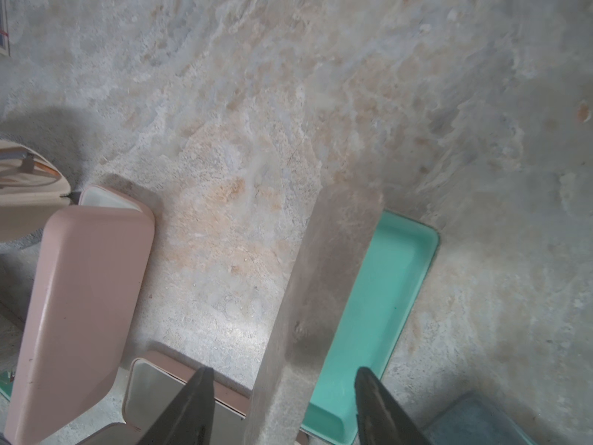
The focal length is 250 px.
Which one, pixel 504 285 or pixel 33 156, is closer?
pixel 504 285

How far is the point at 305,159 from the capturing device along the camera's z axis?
19.2cm

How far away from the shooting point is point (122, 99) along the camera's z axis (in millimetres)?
226

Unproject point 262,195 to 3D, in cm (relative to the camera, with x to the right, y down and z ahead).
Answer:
(-2.8, -1.9, 19.9)

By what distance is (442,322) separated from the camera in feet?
0.582

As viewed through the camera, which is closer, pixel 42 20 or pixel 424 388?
pixel 424 388

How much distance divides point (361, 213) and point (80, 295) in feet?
0.596

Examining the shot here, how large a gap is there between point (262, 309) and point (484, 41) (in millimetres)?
229

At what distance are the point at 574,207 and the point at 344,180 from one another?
0.137 metres

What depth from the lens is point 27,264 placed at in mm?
253

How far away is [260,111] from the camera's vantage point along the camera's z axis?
197 mm

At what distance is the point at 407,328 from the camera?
18.2 cm

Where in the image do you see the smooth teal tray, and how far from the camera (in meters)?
(384, 293), 0.170 meters

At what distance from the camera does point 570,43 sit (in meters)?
0.159

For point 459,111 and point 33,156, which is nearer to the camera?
point 459,111

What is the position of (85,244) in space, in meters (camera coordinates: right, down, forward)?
(-0.131, 0.012, 0.146)

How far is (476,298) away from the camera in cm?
17.3

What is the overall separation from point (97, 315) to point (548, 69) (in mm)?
331
